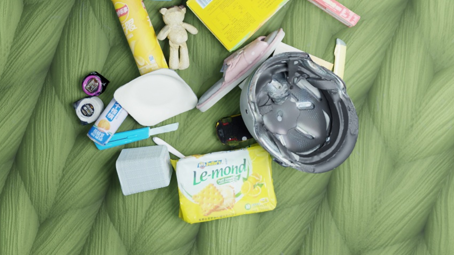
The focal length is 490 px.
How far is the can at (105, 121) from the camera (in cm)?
118.4
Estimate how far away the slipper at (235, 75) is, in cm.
113.2
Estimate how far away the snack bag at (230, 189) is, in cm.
115.6
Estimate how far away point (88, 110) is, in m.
1.191
